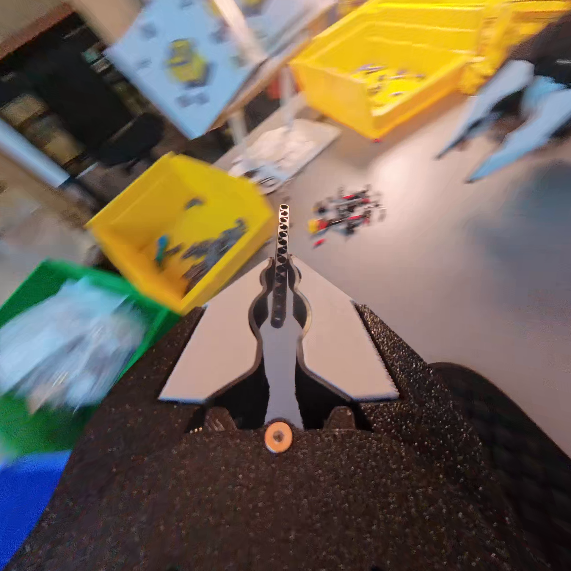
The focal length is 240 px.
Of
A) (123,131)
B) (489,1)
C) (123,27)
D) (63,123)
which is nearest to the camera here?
(123,27)

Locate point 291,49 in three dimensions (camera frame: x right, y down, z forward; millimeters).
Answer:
(9, -377, 383)

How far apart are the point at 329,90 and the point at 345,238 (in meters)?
0.343

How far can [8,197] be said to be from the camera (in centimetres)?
339.0

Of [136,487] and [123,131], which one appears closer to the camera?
[136,487]

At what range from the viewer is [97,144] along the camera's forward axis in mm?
1735

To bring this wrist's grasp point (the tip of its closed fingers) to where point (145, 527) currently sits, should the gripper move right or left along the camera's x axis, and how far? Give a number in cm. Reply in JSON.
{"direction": "left", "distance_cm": 2.4}

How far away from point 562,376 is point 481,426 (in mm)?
93

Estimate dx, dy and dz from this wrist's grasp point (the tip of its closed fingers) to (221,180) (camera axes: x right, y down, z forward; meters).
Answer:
(-0.108, -0.163, 0.251)

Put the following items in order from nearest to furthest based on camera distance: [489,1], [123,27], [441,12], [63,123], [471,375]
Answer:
[471,375] < [123,27] < [441,12] < [489,1] < [63,123]

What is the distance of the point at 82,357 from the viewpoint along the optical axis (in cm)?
27.8

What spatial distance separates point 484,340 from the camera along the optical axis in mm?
251

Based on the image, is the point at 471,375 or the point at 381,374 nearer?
the point at 381,374

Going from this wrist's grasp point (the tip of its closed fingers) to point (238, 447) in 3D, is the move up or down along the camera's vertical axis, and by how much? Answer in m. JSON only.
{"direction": "down", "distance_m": 0.048}

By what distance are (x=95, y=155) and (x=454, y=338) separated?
231.2 centimetres

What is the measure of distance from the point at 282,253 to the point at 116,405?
116 millimetres

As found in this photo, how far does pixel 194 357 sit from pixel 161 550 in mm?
43

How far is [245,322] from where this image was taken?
8.8cm

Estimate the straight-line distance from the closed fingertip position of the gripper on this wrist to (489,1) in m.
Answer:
0.819

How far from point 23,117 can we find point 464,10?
15.142ft

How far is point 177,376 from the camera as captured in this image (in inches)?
2.71

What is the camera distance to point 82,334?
361mm

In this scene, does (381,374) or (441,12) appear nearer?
(381,374)

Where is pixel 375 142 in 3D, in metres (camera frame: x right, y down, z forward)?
(0.173, -0.275, 0.459)

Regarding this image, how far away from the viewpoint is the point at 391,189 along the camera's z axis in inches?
15.38

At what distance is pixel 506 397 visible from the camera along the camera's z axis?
0.212 metres

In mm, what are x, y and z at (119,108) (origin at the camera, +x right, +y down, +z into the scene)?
(-1202, -1275, 1731)
